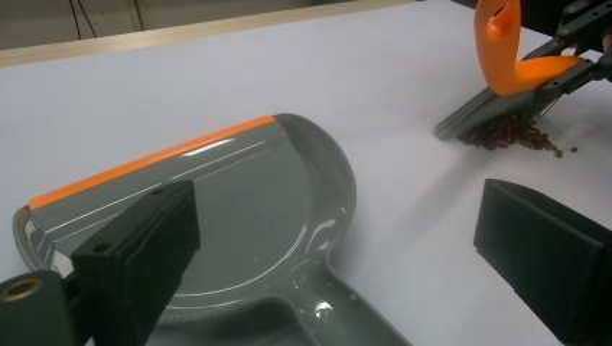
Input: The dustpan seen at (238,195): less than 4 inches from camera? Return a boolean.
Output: false
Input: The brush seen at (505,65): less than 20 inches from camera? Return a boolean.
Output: true
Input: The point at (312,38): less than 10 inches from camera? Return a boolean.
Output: false
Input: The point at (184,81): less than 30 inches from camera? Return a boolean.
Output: true
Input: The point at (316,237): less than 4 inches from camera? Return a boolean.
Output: false
